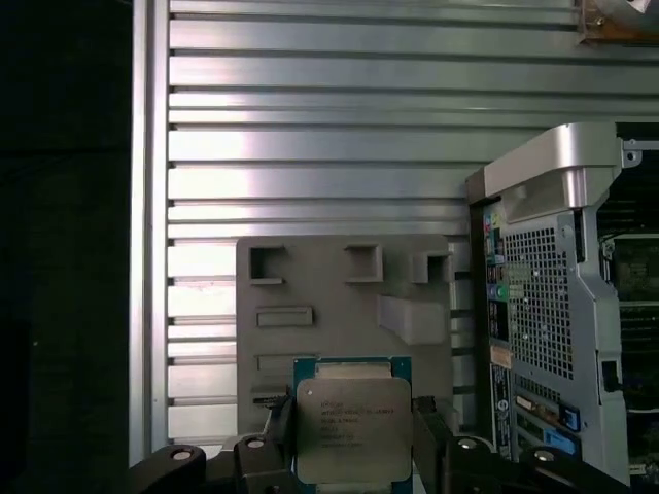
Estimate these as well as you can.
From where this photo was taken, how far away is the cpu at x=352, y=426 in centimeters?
14.9

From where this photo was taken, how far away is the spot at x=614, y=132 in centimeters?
26.9

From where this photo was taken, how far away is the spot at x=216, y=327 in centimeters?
41.1

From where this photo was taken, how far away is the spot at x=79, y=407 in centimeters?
116.7

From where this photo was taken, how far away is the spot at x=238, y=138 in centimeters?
42.4

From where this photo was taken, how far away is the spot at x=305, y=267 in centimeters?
41.6

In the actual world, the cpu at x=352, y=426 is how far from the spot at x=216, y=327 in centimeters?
28.9

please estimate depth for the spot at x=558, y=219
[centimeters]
29.6

